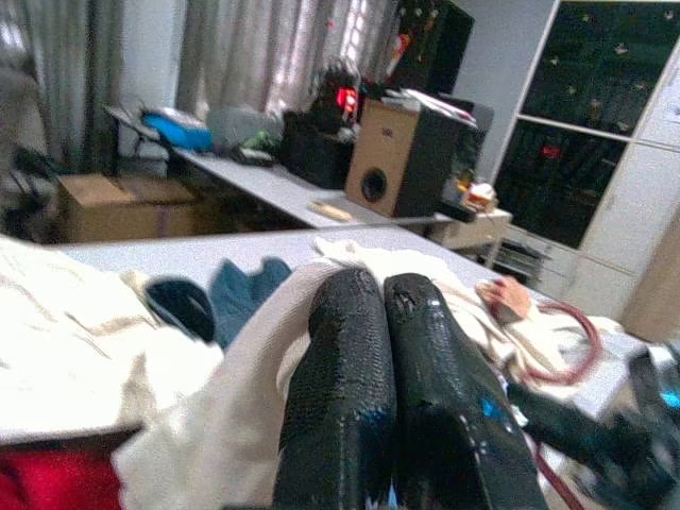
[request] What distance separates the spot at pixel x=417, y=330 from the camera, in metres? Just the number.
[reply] 0.072
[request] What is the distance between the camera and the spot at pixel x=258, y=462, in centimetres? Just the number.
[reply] 10.8
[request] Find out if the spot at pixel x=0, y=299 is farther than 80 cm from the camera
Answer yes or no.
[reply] No.
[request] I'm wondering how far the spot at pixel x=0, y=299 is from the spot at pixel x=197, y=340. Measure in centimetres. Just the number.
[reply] 15.4
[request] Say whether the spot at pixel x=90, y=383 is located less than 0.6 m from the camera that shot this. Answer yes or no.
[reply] Yes.
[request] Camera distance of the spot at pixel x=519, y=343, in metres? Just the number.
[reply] 0.670
